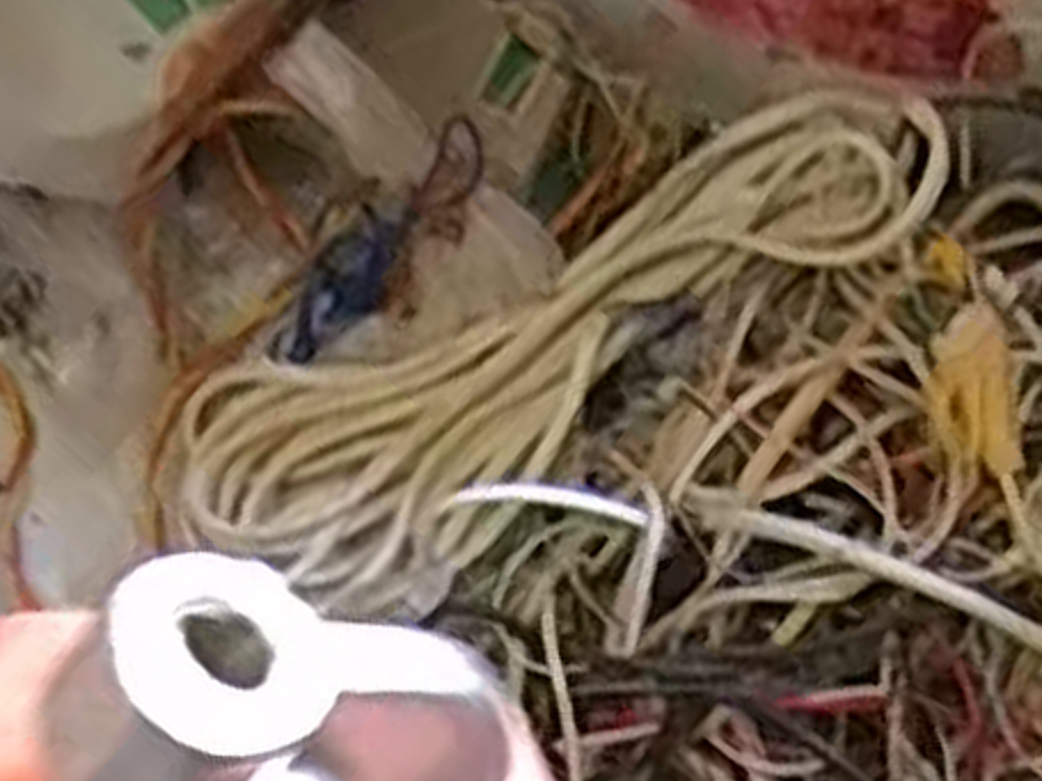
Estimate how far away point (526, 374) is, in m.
0.69
